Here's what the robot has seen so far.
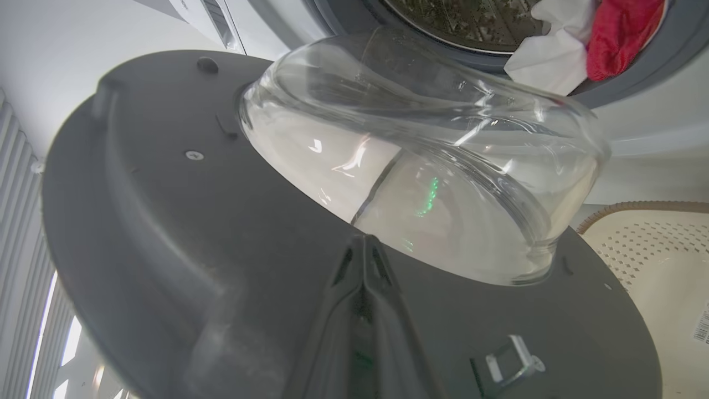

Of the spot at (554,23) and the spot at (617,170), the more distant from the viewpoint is the spot at (617,170).
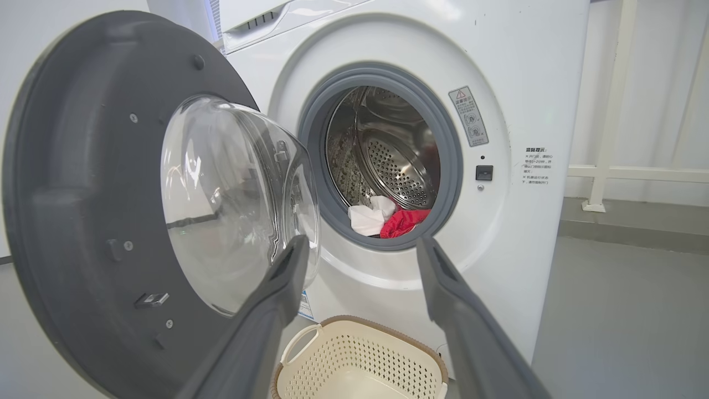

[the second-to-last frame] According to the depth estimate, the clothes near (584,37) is 243mm from the camera.
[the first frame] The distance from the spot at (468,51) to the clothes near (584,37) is 141mm.
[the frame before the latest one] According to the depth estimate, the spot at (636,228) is 359mm from the camera.
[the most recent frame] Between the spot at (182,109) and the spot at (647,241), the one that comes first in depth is the spot at (182,109).
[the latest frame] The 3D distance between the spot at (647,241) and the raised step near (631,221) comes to 77mm.
